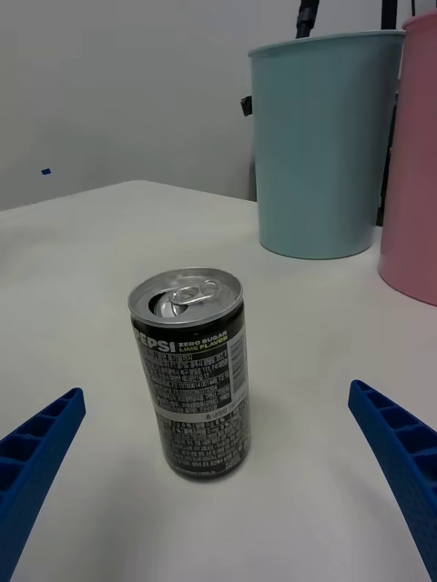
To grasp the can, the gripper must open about 4.9 cm.
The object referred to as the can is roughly 11.1 cm long.
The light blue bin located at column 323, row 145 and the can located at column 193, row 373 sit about 30.4 cm from each other.
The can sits 15.2 cm from the camera.
